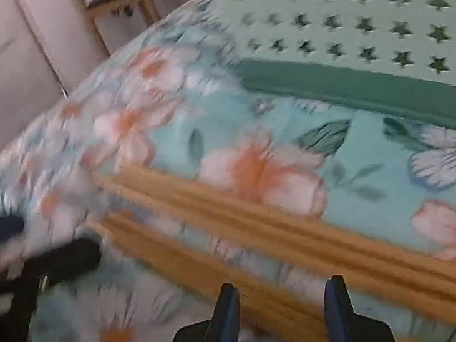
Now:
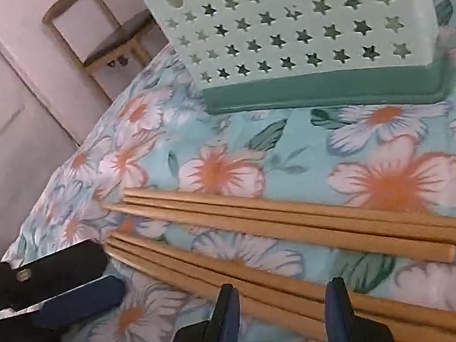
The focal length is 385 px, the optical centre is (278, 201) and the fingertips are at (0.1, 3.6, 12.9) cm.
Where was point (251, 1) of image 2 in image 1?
out of view
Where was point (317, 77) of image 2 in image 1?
[398, 81]
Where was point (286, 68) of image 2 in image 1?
[363, 59]
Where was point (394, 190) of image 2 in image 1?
out of view
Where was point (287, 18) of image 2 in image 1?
[388, 2]
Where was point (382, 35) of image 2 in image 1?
out of view
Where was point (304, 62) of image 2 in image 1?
[389, 58]
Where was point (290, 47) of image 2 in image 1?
[378, 36]
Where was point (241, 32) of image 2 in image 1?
[321, 2]
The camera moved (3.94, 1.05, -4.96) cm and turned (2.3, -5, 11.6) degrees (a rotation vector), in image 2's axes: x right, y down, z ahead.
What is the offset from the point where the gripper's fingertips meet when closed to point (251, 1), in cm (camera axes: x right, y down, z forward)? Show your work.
Same point in image 1: out of view, so can't triangulate
Depth by eye ≈ 20.2 cm
Right of the camera ≈ -1.6 cm
Down from the camera ≈ -11.6 cm
Offset = (right, down, depth) - fingertips = (-1.6, -11.6, 20.2) - (0.1, 3.6, 12.9) = (-1.7, -15.2, 7.3) cm
If I closed now, would that point be between the fingertips? no
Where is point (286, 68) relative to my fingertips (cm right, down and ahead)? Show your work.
Same point in image 1: (363, 59)
Lens distortion: significant, but it mostly cancels in the depth
With the camera's turn undone = (363, 59) rotated by (-2.3, 5, -11.6) degrees = (368, 56)
Disparity in x = 368 - 286 = 82 px
Pixels from centre = 368 - 278 = 90 px
Depth = (focal length * move right - pixels from centre * move ahead) / disparity = (385 * 3.94 - 90 * (-4.96)) / 82 = (1516.9 - (-446.4)) / 82 = 1963.3 / 82 = 23.9 cm
Right of the camera ≈ 0.5 cm
Down from the camera ≈ -8.6 cm
Offset = (right, down, depth) - fingertips = (0.5, -8.6, 23.9) - (0.1, 3.6, 12.9) = (0.4, -12.2, 11.0) cm
If I closed now, would that point be between the fingertips? no
